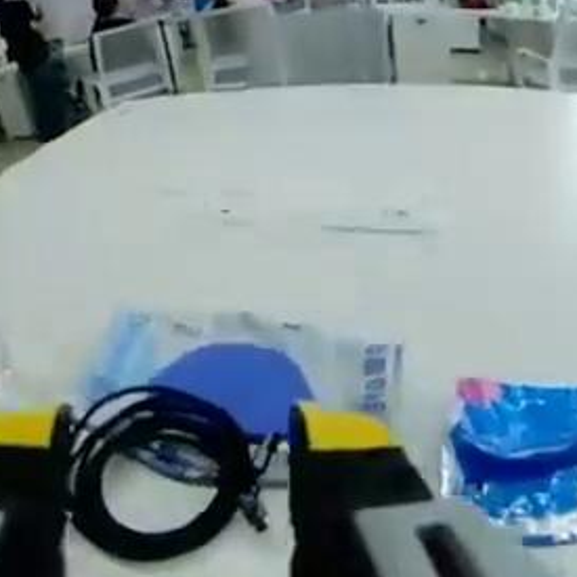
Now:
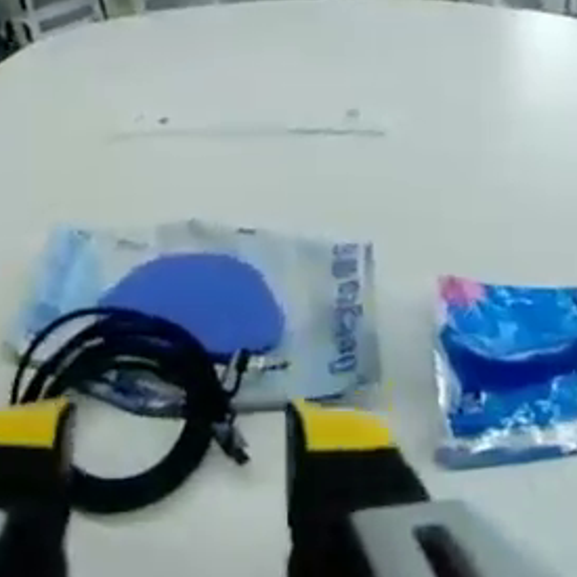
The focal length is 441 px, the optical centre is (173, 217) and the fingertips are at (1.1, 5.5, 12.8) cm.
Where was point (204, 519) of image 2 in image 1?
out of view
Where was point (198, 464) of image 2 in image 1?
[223, 528]
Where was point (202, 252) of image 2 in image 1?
[249, 344]
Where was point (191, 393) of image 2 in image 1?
[224, 467]
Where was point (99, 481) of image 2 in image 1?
[132, 532]
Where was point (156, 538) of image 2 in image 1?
out of view
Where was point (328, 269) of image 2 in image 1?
[360, 367]
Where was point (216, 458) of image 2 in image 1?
[240, 525]
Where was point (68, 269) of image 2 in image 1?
[127, 348]
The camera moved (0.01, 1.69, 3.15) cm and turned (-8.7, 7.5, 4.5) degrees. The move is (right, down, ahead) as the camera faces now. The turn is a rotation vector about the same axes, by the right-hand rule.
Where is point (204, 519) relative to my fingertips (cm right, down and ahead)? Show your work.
In image 1: out of view, so can't triangulate
Depth by eye ≈ 16.5 cm
Right of the camera ≈ 1.4 cm
Down from the camera ≈ 13.7 cm
Offset = (right, down, depth) - fingertips = (1.4, 13.7, 16.5) - (1.1, 5.5, 12.8) = (0.3, 8.2, 3.7) cm
Is that point where the fingertips would close? no
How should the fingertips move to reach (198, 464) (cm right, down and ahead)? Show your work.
In image 1: (223, 528)
Lens distortion: too large to triangulate
Depth by eye ≈ 17.7 cm
Right of the camera ≈ 1.1 cm
Down from the camera ≈ 11.2 cm
Offset = (right, down, depth) - fingertips = (1.1, 11.2, 17.7) - (1.1, 5.5, 12.8) = (0.0, 5.7, 4.9) cm
Is that point where the fingertips would close? no
